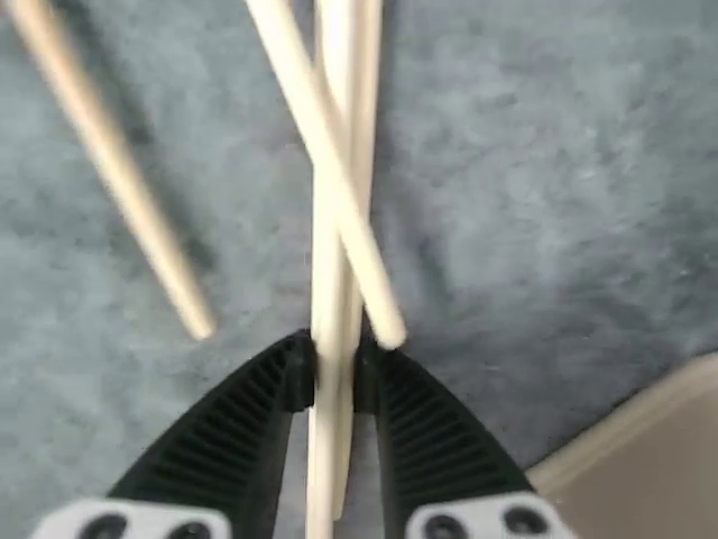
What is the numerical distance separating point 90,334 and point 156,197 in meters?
0.04

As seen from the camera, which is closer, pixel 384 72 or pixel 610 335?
pixel 384 72

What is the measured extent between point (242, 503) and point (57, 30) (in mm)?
90

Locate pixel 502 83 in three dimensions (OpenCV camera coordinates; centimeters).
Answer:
(2.5, -3.6, 9.8)

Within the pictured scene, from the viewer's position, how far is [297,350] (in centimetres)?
11.2

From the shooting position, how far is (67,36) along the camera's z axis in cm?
9.5

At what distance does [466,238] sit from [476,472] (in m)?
0.05

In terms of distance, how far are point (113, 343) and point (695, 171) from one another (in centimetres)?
13.8

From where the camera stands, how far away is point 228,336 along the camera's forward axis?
0.12m

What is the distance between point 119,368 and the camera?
131 millimetres

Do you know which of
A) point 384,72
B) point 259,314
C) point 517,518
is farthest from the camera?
point 259,314

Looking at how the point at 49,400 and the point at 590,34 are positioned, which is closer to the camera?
the point at 590,34

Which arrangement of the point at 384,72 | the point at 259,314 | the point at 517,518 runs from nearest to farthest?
the point at 517,518, the point at 384,72, the point at 259,314

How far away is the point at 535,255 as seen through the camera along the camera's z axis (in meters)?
0.11

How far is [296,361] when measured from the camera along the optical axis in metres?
0.11

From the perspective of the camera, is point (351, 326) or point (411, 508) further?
point (351, 326)

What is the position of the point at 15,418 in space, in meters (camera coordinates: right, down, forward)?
(-0.098, 0.041, 0.139)

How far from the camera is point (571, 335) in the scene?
0.12m

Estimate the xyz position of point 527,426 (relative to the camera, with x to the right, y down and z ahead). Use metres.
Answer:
(0.042, 0.042, 0.136)

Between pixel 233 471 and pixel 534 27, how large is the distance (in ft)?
0.31

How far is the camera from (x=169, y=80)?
0.10m

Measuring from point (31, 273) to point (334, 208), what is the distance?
0.249 ft

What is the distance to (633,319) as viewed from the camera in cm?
12.1
